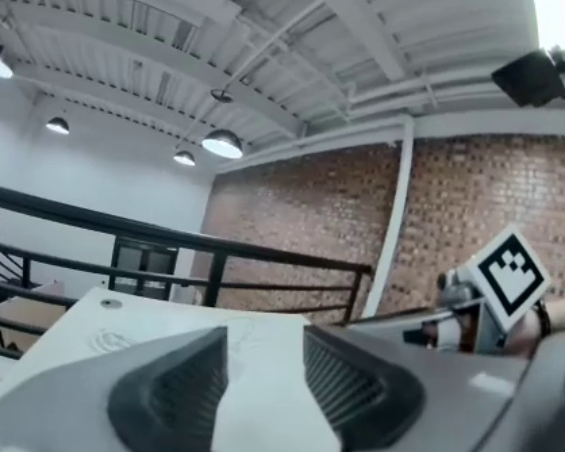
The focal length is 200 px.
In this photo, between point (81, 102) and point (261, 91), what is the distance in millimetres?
4543

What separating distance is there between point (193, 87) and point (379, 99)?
261.7cm

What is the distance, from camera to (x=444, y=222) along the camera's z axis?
4.985 ft

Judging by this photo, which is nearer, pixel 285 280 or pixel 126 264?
pixel 285 280

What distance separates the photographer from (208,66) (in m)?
2.06

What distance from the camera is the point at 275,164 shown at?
3525 millimetres

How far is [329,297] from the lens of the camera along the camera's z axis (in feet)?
7.22

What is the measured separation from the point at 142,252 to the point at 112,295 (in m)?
5.25

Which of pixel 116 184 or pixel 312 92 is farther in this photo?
pixel 116 184

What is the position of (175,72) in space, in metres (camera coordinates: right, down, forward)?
(-1.235, -1.867, 1.889)

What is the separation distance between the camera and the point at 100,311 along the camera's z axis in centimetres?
38.7

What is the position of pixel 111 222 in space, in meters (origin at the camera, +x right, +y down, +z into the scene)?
(-0.677, -0.015, 0.644)

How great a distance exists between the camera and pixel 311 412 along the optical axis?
0.31 metres

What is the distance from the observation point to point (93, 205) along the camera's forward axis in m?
3.65

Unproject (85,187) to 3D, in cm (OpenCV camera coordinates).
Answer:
(-460.5, -94.5, 347.8)

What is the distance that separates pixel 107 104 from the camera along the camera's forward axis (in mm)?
3216

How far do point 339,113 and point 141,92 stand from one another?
136.51 inches

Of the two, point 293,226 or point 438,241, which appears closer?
point 438,241

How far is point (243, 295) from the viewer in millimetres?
3284

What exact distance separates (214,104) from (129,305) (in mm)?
3545

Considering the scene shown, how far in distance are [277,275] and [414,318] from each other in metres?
2.77

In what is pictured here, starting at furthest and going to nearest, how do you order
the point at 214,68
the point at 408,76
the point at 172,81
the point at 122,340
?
1. the point at 172,81
2. the point at 214,68
3. the point at 408,76
4. the point at 122,340

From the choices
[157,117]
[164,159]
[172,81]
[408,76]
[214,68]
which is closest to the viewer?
[408,76]
